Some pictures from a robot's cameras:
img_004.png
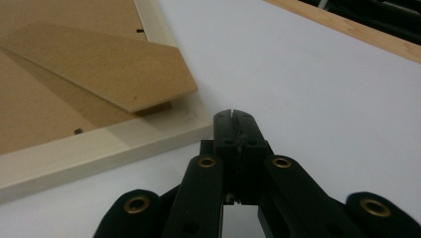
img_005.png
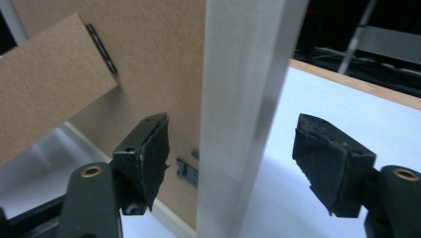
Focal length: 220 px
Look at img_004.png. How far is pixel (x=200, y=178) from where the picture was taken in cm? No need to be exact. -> 7 cm.
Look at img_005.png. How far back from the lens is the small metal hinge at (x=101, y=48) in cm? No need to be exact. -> Roughly 14 cm from the viewpoint.
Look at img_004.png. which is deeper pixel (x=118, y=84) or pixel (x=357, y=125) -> Pixel (x=357, y=125), by depth.
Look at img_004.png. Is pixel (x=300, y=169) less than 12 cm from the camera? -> Yes.
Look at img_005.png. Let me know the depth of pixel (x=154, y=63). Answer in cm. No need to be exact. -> Roughly 12 cm.
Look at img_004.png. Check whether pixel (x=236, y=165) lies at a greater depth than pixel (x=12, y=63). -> No.
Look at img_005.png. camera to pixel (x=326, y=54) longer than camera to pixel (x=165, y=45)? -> Yes.
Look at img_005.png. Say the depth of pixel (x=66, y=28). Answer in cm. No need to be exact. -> Around 14 cm.
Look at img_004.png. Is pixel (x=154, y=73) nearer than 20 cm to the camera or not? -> Yes.
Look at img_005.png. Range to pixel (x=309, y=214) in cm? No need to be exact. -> I'd say 18 cm.
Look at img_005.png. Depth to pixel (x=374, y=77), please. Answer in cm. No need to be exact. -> 162 cm.
